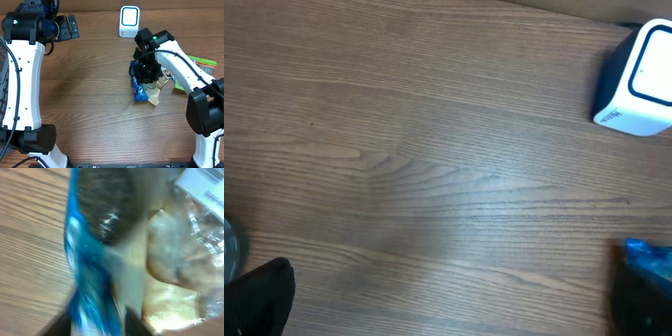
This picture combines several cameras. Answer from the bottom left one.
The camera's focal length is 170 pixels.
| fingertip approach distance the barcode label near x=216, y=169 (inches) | 0.7 |
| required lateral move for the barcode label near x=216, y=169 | right |
